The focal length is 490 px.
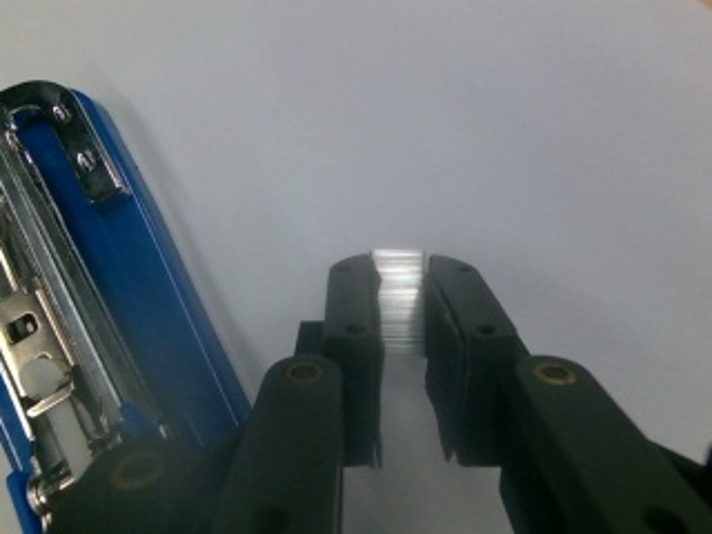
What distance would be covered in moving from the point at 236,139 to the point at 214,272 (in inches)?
1.62

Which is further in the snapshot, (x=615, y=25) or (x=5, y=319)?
(x=615, y=25)

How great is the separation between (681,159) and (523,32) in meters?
0.06

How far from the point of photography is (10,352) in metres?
0.10

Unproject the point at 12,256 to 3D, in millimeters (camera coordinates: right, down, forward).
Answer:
(-73, -2, 102)

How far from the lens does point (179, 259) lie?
0.421ft

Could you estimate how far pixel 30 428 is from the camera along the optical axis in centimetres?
9.2

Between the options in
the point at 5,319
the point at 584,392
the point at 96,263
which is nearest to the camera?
the point at 584,392

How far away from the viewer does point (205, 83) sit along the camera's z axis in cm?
14.9

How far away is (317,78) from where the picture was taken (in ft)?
0.48

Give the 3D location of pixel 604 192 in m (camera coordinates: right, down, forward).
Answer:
(0.068, -0.020, 0.132)

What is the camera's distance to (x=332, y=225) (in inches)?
5.25

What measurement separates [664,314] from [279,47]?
0.13 metres

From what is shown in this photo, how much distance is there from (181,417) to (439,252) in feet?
0.25

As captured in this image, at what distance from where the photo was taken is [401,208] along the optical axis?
0.13 meters

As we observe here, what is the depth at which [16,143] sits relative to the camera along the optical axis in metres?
0.12

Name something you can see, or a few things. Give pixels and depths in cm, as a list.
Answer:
- open stapler [139,290]: 11.8 cm

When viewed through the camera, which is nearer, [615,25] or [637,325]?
[637,325]
